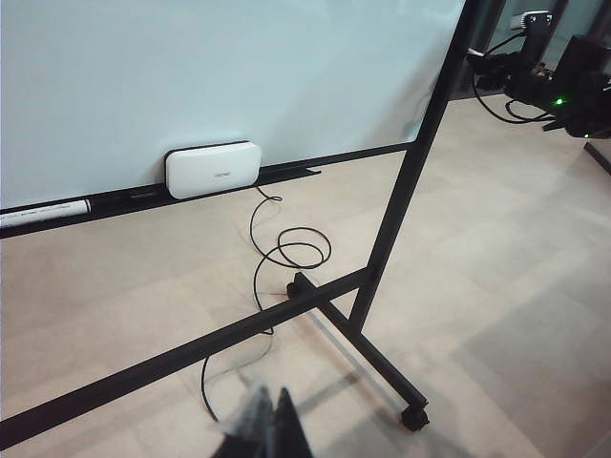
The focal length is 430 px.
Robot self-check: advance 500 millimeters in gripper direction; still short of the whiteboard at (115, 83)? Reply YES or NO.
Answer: NO
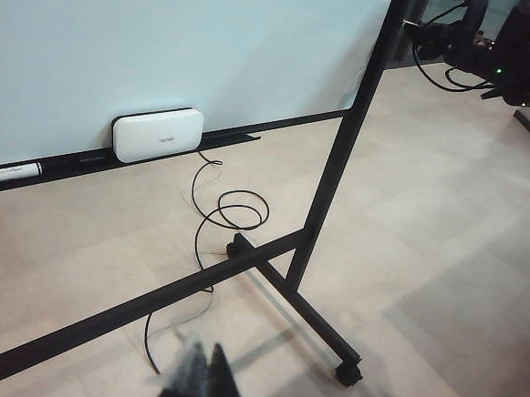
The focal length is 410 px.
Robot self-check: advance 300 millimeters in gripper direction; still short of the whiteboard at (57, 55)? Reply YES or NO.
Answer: YES
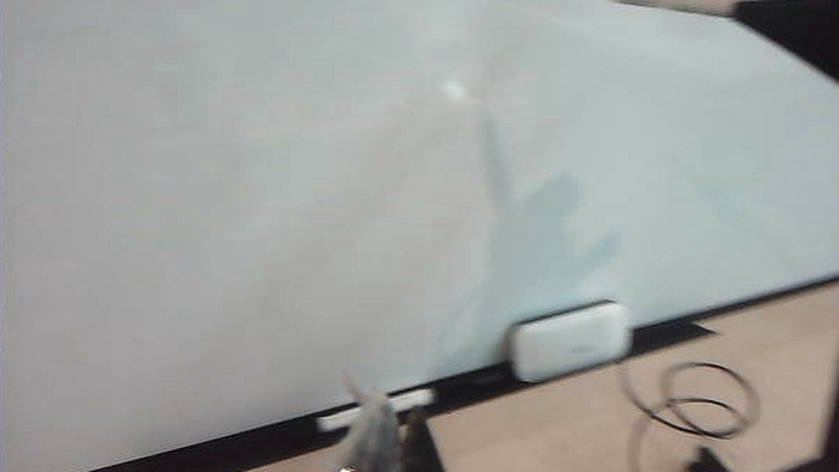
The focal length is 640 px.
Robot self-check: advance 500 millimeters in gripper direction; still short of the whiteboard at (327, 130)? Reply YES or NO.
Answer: NO
